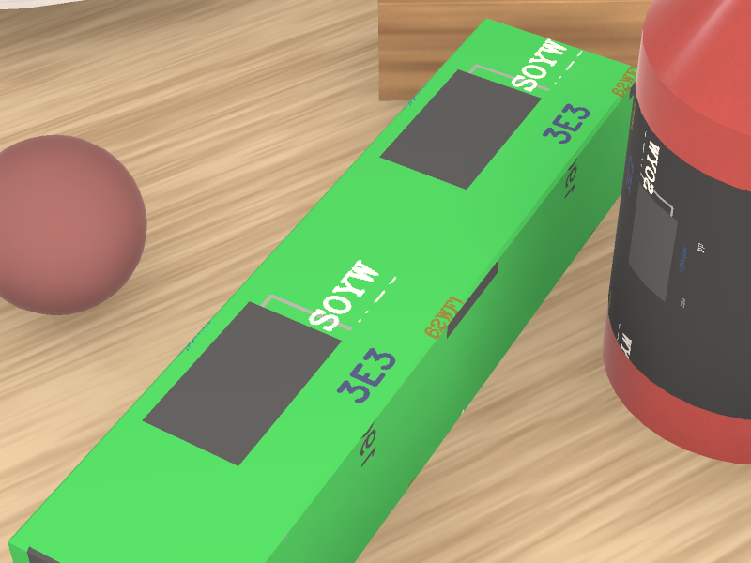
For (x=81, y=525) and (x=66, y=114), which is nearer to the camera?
(x=81, y=525)

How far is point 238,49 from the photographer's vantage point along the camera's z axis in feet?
1.57

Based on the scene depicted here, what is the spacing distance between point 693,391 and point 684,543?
0.03m

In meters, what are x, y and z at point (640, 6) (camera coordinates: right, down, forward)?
(0.070, -0.073, 0.438)

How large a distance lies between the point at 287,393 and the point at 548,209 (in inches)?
3.31

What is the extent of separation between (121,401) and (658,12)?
0.494ft

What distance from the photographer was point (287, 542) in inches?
12.20

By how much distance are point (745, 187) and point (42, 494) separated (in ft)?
0.54

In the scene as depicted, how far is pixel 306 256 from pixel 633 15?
0.13 meters

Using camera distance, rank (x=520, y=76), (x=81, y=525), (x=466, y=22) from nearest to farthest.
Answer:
(x=81, y=525) → (x=520, y=76) → (x=466, y=22)

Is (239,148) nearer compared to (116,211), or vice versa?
(116,211)

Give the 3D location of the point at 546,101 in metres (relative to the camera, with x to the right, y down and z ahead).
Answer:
(0.041, -0.043, 0.398)

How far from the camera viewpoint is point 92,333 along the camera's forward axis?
1.304 ft

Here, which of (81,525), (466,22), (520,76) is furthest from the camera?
(466,22)

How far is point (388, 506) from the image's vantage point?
1.162 ft

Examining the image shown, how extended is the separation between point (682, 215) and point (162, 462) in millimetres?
113

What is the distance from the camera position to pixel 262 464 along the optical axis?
31.9 cm

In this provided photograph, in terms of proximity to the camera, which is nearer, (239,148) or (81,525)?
(81,525)

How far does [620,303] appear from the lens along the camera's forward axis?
1.202ft

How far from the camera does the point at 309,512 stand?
1.031 ft

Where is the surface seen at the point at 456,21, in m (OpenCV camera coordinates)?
(0.022, -0.069, 0.441)

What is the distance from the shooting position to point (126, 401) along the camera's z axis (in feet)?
1.25

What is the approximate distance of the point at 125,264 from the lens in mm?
386
